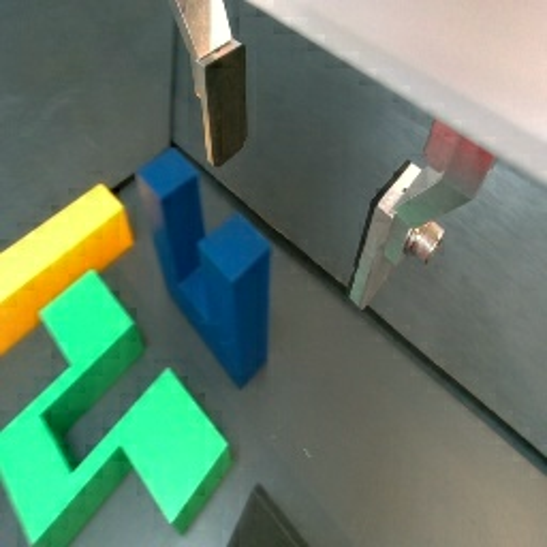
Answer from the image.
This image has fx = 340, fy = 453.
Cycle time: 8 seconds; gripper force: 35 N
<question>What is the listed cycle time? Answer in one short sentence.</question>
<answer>The cycle time is 8 seconds.</answer>
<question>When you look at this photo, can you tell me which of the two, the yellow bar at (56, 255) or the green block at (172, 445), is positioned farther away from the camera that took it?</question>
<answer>yellow bar</answer>
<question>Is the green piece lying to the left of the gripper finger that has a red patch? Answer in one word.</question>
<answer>Yes</answer>
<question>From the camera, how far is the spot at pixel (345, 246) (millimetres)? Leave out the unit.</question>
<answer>296</answer>
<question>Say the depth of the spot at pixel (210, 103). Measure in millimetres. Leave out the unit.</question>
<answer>131</answer>
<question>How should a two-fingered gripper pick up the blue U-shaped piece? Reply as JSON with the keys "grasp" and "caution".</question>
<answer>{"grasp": "close the fingers on opposite sides of one upright arm", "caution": "avoid bumping the nearby wall"}</answer>
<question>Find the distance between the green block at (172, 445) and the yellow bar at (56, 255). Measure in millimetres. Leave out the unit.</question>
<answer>159</answer>
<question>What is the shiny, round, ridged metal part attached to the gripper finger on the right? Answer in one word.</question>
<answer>Screw</answer>
